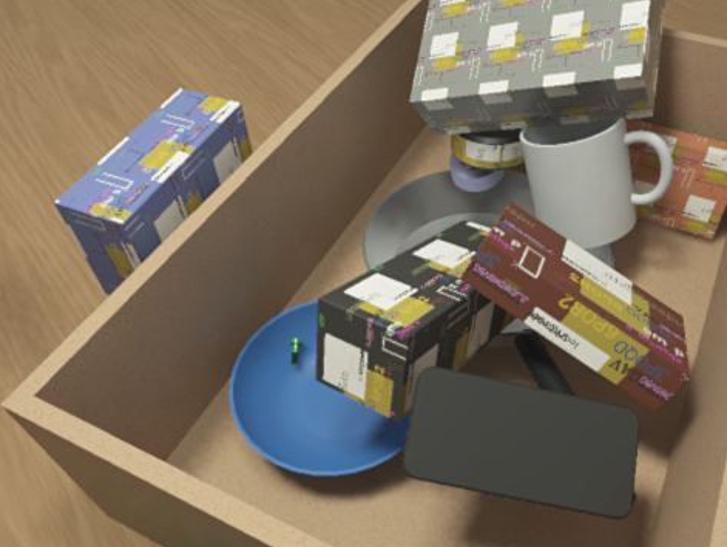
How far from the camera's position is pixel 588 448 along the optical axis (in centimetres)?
39.6

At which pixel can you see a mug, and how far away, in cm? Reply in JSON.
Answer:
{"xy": [588, 178], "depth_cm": 55.1}

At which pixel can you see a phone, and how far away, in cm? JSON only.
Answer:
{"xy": [522, 442], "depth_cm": 39.6}

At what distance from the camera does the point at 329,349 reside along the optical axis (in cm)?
44.4

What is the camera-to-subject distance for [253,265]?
570 mm

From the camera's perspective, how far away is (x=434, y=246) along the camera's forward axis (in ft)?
1.710

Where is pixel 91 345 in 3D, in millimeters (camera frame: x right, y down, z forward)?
(-172, 47, 426)

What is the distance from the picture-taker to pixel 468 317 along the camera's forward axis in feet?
1.534

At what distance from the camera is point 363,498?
509 mm

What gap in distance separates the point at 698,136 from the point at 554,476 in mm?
437

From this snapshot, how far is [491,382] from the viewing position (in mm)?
407

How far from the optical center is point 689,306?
0.615 metres

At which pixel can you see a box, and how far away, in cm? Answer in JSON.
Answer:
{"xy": [582, 306], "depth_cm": 43.8}

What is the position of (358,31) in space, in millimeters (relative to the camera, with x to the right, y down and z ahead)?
(-4, -363, 1008)
